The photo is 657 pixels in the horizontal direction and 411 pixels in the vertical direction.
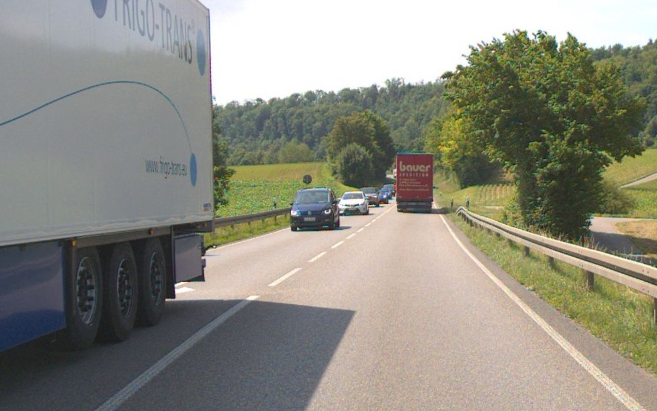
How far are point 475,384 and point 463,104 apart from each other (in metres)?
48.1

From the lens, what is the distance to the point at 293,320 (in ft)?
41.9

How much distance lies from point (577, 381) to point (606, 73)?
38.6m

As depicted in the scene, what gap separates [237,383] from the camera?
8.45 meters

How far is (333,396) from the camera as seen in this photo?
793cm

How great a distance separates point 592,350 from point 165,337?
4.45 metres

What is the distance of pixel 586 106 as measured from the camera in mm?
45327

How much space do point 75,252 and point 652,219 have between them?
71220mm

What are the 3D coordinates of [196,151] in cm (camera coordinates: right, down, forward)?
(-176, -69, 1423)

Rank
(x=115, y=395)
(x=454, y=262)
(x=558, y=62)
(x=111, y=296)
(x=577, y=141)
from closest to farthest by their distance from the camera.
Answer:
(x=115, y=395) → (x=111, y=296) → (x=454, y=262) → (x=577, y=141) → (x=558, y=62)

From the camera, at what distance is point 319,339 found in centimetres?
1113

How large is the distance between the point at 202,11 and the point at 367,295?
15.1 ft

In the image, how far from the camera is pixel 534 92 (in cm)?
4402

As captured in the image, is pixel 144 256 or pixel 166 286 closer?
pixel 144 256

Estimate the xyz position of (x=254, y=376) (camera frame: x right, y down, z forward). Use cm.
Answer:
(-61, 136, 890)

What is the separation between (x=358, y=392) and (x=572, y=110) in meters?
40.5

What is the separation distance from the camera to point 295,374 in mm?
9008

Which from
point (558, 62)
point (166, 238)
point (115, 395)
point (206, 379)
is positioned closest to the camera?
point (115, 395)

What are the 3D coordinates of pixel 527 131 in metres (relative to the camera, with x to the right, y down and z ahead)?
(8.70, -3.08, 45.36)

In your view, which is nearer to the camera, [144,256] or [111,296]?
[111,296]

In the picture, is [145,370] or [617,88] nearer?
[145,370]

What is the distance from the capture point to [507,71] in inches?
1773

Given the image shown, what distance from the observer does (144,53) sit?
11642 millimetres
